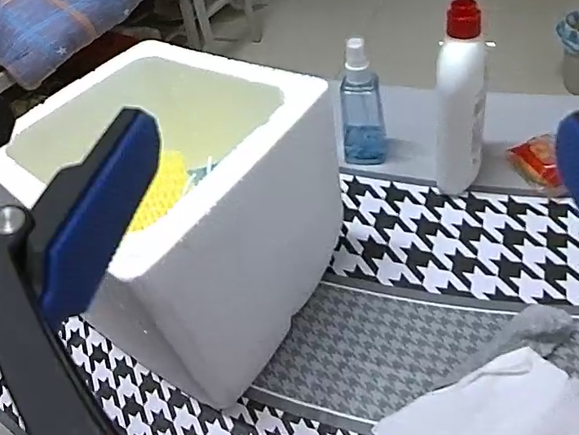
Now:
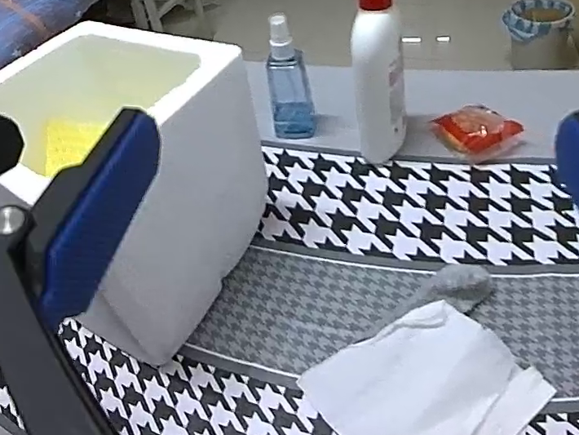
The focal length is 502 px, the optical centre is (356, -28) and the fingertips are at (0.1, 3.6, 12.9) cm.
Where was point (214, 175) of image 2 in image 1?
[291, 214]
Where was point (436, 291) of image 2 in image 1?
[519, 336]
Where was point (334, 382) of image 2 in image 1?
[412, 430]
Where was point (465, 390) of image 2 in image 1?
out of view
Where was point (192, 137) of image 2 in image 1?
[273, 177]
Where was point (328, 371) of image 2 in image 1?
[405, 419]
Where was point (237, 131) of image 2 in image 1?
[318, 168]
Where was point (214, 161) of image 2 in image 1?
[293, 200]
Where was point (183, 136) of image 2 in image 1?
[264, 177]
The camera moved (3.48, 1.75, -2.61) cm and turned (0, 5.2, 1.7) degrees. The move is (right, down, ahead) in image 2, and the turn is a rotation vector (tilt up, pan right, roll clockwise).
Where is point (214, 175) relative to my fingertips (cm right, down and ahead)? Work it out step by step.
In image 1: (291, 214)
Lens distortion: too large to triangulate
Depth ≈ 30.0 cm
Right of the camera ≈ -9.3 cm
Down from the camera ≈ 13.3 cm
Offset = (right, down, depth) - fingertips = (-9.3, 13.3, 30.0) - (0.1, 3.6, 12.9) = (-9.4, 9.7, 17.1) cm
Between the fingers? no
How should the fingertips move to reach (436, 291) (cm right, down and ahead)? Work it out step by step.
In image 1: (519, 336)
Lens distortion: too large to triangulate
Depth ≈ 27.6 cm
Right of the camera ≈ 5.2 cm
Down from the camera ≈ 20.8 cm
Offset = (right, down, depth) - fingertips = (5.2, 20.8, 27.6) - (0.1, 3.6, 12.9) = (5.1, 17.2, 14.7) cm
Between the fingers? no
